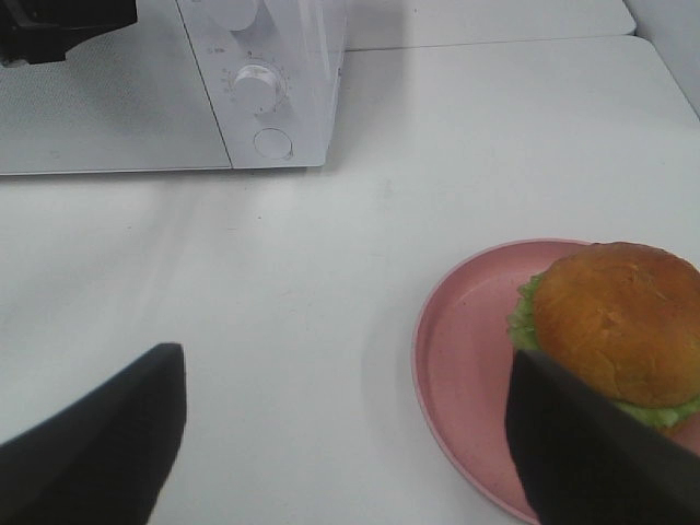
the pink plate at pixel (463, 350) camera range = 388 mm
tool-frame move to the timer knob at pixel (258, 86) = Left 66 mm, up 32 mm, forward 357 mm
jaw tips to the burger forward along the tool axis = 133 mm
